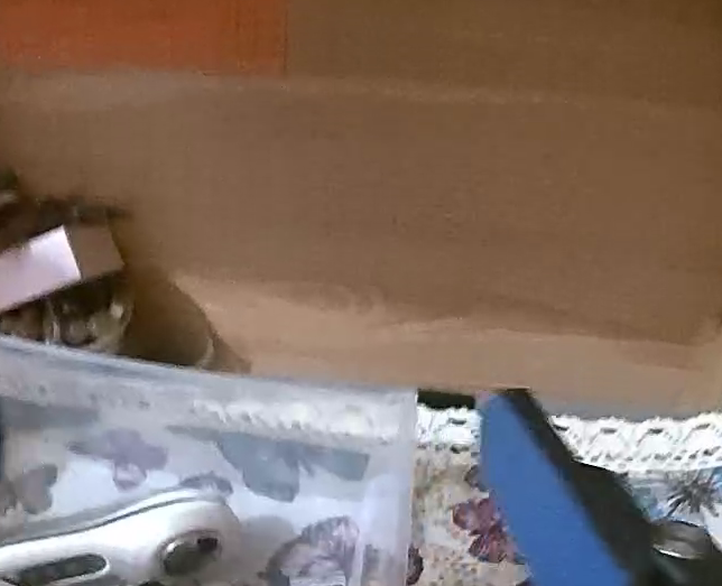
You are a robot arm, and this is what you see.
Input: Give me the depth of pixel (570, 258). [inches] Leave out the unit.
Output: 17.5
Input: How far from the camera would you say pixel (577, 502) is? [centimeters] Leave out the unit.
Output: 8.8
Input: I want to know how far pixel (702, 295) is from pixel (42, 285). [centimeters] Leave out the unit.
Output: 44.1
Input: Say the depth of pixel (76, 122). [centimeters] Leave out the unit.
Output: 43.3
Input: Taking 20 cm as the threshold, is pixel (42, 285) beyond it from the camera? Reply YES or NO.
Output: YES
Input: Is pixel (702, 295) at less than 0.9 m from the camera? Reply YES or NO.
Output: YES
